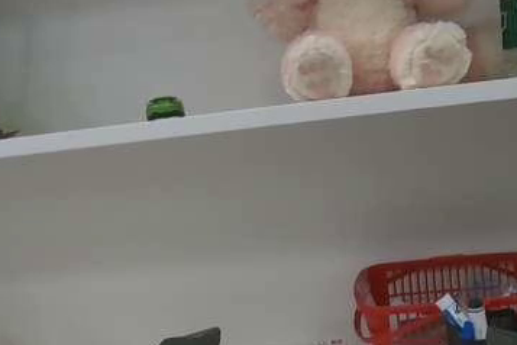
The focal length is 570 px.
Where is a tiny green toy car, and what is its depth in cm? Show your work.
Location: (162, 109)
Endpoints: (145, 110), (183, 104)
Apparent span = √((183 - 145)² + (110 - 104)²) = 38 px
True span ≈ 3.9 cm
Distance from the camera = focal length × true span / apparent span = 570 × 3.9 / 38 = 58.5 cm
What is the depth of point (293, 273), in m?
0.822
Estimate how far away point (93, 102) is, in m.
0.801
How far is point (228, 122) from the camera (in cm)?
54.7
